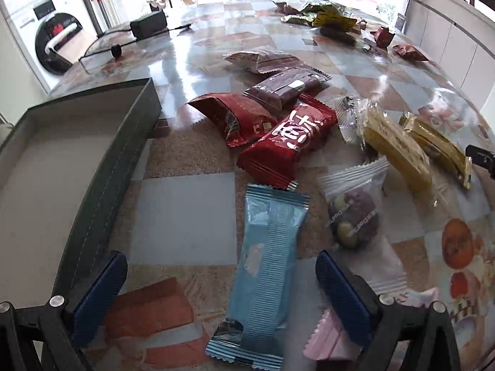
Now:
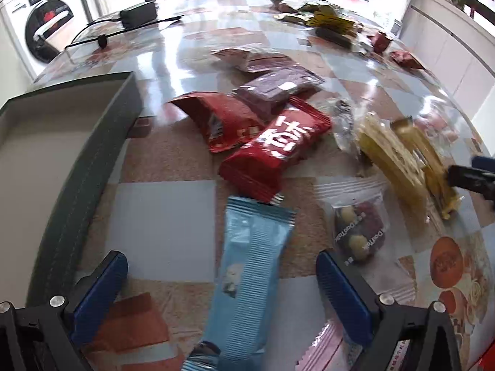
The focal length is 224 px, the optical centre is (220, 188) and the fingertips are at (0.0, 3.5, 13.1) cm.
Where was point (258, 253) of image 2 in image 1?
[276, 234]
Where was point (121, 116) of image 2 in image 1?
[142, 119]
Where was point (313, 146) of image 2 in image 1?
[323, 138]
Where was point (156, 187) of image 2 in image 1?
[179, 181]
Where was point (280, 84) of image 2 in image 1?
[289, 82]
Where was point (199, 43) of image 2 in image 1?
[209, 48]
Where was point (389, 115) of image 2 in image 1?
[394, 106]
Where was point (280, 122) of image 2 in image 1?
[292, 117]
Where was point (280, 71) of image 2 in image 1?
[288, 70]
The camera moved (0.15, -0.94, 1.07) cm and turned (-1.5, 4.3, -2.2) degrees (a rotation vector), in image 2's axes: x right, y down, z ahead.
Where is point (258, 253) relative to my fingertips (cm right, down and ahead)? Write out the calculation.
Match in image 1: (276, 234)
Lens distortion: small
Without the rotation = (276, 234) rotated by (1.5, -4.3, 2.2) degrees = (257, 229)
Parallax in y = 229 - 253 = -24 px
Pixels from centre = 229 - 188 = 41 px
Depth = (focal length · move down - pixels from centre · move ahead) / parallax = (224 · (-0.94) - 41 · 1.07) / (-24) = (-210.56 - 43.87) / (-24) = -254.43 / (-24) = 10.6 cm
Right of the camera ≈ 1.9 cm
Down from the camera ≈ 3.2 cm
From the fingertips = (right, down, depth) - fingertips = (1.9, 3.2, 10.6) - (0.0, 3.5, 13.1) = (1.9, -0.3, -2.5) cm
Between the fingers? yes
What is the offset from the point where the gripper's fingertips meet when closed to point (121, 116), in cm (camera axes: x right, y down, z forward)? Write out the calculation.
Match in image 1: (142, 119)
Lens distortion: too large to triangulate
Depth by eye ≈ 14.4 cm
Right of the camera ≈ -7.1 cm
Down from the camera ≈ -5.2 cm
From the fingertips = (right, down, depth) - fingertips = (-7.1, -5.2, 14.4) - (0.0, 3.5, 13.1) = (-7.1, -8.7, 1.3) cm
Between the fingers? no
